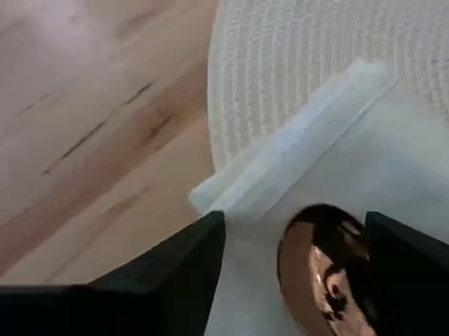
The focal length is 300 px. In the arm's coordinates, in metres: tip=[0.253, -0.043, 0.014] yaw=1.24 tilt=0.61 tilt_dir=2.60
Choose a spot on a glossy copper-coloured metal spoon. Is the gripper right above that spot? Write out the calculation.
Glossy copper-coloured metal spoon: pixel (325, 271)
Going straight down, the gripper lands at: (289, 225)
Gap right in the image ≈ 0.013 m
Gap up in the image ≈ -0.018 m
Image right, in the arm's axes = (cos(yaw), sin(yaw)) = (cos(1.24), sin(1.24)) = (0.325, 0.946)
Image up, in the arm's axes = (-sin(yaw), cos(yaw)) = (-0.946, 0.325)
Move = gap right × image right + gap up × image up = 0.013 × (0.325, 0.946) + (-0.018) × (-0.946, 0.325) = (0.021, 0.006) m
Target = tip + move = (0.253, -0.043) + (0.021, 0.006) = (0.274, -0.037) m
Distance to move = √(0.021² + 0.006²) = 0.022 m
Lined up (within 0.02 m)? 0.022 ≥ 0.02, so no
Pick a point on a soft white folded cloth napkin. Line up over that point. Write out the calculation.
Soft white folded cloth napkin: pixel (376, 168)
Going straight down, the gripper lands at: (289, 225)
Gap right in the image ≈ 0.037 m
Gap up in the image ≈ 0.023 m
Image right, in the arm's axes = (cos(yaw), sin(yaw)) = (cos(1.24), sin(1.24)) = (0.325, 0.946)
Image up, in the arm's axes = (-sin(yaw), cos(yaw)) = (-0.946, 0.325)
Move = gap right × image right + gap up × image up = 0.037 × (0.325, 0.946) + 0.023 × (-0.946, 0.325) = (-0.010, 0.042) m
Target = tip + move = (0.253, -0.043) + (-0.010, 0.042) = (0.243, -0.001) m
Distance to move = √((-0.010)² + 0.042²) = 0.043 m
Lined up before the move (within 0.02 m)? 0.043 ≥ 0.02, so no
